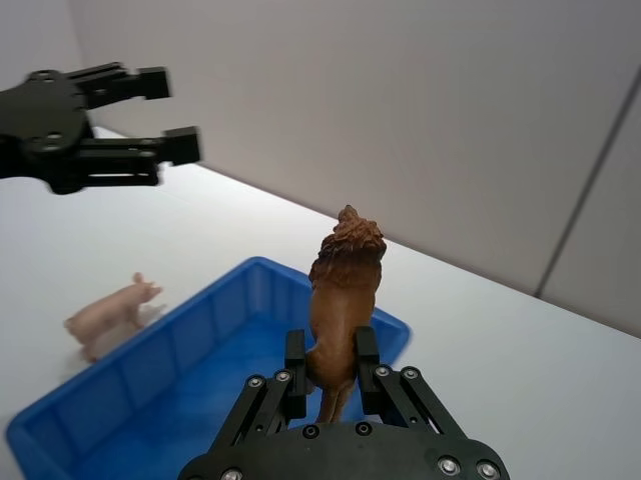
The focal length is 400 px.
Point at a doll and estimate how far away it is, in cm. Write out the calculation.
Pixel: (345, 289)
Endpoints: (311, 308), (368, 322)
Apparent size = √((368 − 311)² + (322 − 308)²) = 59 px
Real size ≈ 2.5 cm
Depth = focal length × real size / apparent size = 400 × 2.5 / 59 = 16.9 cm
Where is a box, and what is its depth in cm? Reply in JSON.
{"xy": [179, 340], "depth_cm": 33.6}
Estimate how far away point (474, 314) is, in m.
0.45
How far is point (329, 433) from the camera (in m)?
0.11
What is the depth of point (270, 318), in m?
0.42
